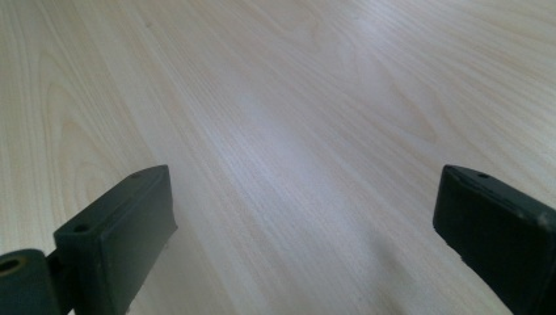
direct distance pixel <256, 105>–pixel <481, 288> (cm): 14.3
depth to pixel <219, 222> (cm): 14.0
closer to camera (pixel <122, 201> vs pixel <256, 105>): pixel <122, 201>
est. distance pixel <219, 222> to pixel <454, 92> (cm): 15.5
measured depth of pixel <454, 92> (cm): 17.0
dist pixel <122, 201> to pixel <262, 180> (cm): 8.5
